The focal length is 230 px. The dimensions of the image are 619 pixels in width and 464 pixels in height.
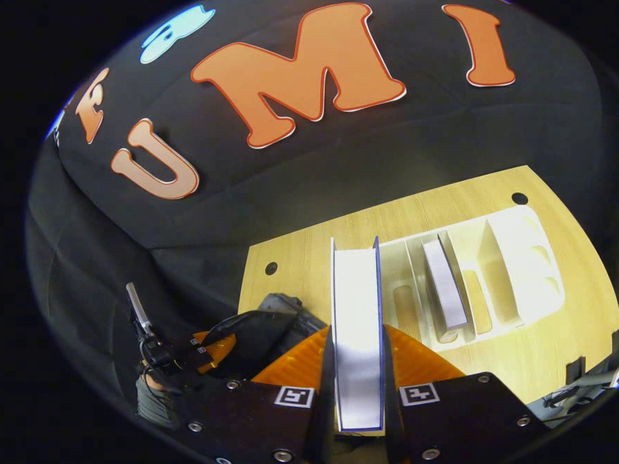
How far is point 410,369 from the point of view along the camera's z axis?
74 millimetres

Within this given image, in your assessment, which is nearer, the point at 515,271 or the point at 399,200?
the point at 515,271

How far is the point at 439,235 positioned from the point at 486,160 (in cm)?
40.0

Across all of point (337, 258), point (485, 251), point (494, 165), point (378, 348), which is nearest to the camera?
point (378, 348)

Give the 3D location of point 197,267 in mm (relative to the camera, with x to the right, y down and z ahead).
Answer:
(-481, 161, 845)

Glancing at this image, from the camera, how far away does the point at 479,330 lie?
32.2 cm

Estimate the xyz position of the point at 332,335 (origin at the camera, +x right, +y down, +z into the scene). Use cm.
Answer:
(1.2, 7.4, 12.5)

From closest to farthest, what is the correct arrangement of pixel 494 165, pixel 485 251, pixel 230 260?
pixel 485 251, pixel 494 165, pixel 230 260

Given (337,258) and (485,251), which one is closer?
(337,258)

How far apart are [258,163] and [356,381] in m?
0.543

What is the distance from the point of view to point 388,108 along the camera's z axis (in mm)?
384

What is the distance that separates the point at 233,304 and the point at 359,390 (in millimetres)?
1070

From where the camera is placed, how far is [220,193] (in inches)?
23.88

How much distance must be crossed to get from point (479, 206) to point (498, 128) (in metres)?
0.276

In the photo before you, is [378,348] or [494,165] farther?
[494,165]

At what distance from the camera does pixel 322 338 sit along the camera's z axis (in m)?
0.121

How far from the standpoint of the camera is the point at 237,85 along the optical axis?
337mm

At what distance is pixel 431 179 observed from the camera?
575mm

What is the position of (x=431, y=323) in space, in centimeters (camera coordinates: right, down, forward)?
(26.0, 23.1, 39.3)

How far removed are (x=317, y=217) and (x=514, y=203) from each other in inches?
25.25

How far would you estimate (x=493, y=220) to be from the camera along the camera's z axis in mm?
299

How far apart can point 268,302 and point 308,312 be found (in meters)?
0.134

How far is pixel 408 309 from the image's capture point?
44.4cm
